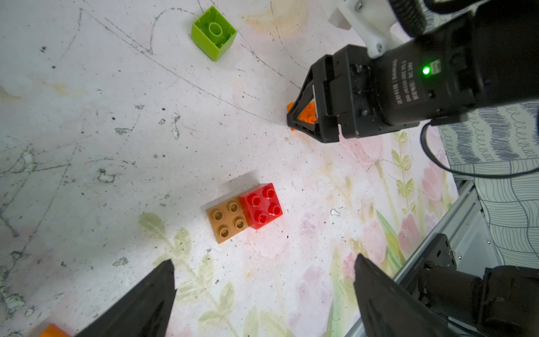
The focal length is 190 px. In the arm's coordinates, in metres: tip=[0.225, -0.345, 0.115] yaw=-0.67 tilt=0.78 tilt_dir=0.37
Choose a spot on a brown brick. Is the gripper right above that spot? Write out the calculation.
Brown brick: pixel (228, 223)
Spot straight below the gripper: (221, 239)
Offset right in the picture ≈ 0.006 m
Offset up in the picture ≈ 0.013 m
Picture right, in the arm's axes = (cos(yaw), sin(yaw)) = (cos(-0.67), sin(-0.67)) = (0.784, -0.621)
Picture up, in the arm's axes = (-sin(yaw), cos(yaw)) = (0.621, 0.784)
Move = offset right · picture right + offset up · picture up = 0.006 · (0.784, -0.621) + 0.013 · (0.621, 0.784) = (0.013, 0.006) m
Target = tip + move = (0.225, -0.345) + (0.013, 0.006) = (0.238, -0.339) m
Length of the move = √(0.013² + 0.006²) = 0.014 m
Lined up (within 0.02 m)? 0.014 < 0.02, so yes
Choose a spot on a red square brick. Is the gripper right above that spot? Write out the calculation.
Red square brick: pixel (261, 205)
Spot straight below the gripper: (221, 239)
Offset right in the picture ≈ 0.033 m
Offset up in the picture ≈ 0.030 m
Picture right, in the arm's axes = (cos(yaw), sin(yaw)) = (cos(-0.67), sin(-0.67)) = (0.784, -0.621)
Picture up, in the arm's axes = (-sin(yaw), cos(yaw)) = (0.621, 0.784)
Move = offset right · picture right + offset up · picture up = 0.033 · (0.784, -0.621) + 0.030 · (0.621, 0.784) = (0.045, 0.003) m
Target = tip + move = (0.225, -0.345) + (0.045, 0.003) = (0.270, -0.342) m
Length of the move = √(0.045² + 0.003²) = 0.045 m
Lined up (within 0.02 m)? 0.045 ≥ 0.02, so no
